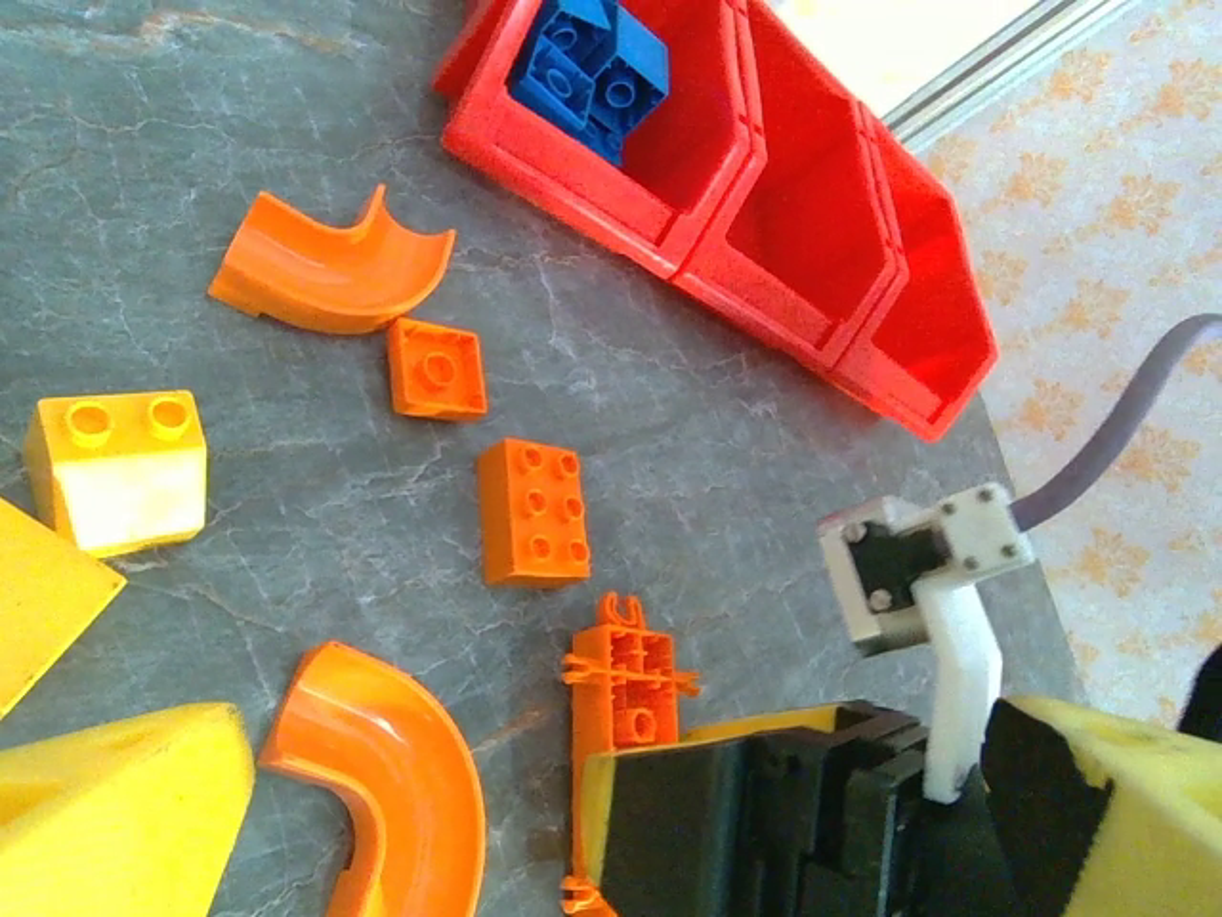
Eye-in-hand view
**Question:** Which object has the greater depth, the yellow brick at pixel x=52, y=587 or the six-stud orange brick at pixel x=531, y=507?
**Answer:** six-stud orange brick

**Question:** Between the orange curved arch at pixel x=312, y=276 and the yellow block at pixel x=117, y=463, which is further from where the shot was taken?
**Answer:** orange curved arch

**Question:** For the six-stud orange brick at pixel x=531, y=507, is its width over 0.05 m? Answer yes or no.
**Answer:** no

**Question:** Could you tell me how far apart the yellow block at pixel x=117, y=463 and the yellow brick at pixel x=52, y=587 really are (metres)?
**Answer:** 0.031

